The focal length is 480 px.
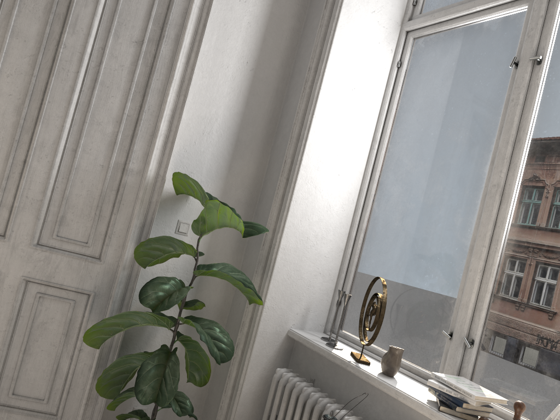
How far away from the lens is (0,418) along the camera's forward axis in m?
2.51

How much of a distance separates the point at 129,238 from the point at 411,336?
155cm

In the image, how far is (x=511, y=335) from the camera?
2.01 metres

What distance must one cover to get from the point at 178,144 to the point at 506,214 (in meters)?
1.71

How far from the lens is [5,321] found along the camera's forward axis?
8.25ft

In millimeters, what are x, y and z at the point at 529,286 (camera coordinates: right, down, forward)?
(1030, 300, 2001)

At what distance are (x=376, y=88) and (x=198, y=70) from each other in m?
1.06

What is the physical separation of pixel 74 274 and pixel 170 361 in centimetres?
75

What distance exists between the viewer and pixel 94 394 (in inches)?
102

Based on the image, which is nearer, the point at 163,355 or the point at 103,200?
the point at 163,355

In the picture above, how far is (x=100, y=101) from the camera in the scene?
261cm

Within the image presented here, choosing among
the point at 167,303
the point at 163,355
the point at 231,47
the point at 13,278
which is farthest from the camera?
the point at 231,47

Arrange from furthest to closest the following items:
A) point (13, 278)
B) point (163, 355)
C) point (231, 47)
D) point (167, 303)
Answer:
1. point (231, 47)
2. point (13, 278)
3. point (163, 355)
4. point (167, 303)

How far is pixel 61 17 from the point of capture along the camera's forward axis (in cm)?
257

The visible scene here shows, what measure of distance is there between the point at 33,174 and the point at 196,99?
0.95 meters

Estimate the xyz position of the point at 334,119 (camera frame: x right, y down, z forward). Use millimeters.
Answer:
(313, -544, 2787)

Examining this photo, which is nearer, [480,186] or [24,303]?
[480,186]

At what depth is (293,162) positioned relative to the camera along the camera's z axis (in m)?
2.75

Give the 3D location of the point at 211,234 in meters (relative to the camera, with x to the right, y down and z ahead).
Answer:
(-0.40, 0.12, 2.86)

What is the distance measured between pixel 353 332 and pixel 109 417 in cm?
142

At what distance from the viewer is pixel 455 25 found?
8.74 feet

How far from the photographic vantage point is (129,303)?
8.55 ft
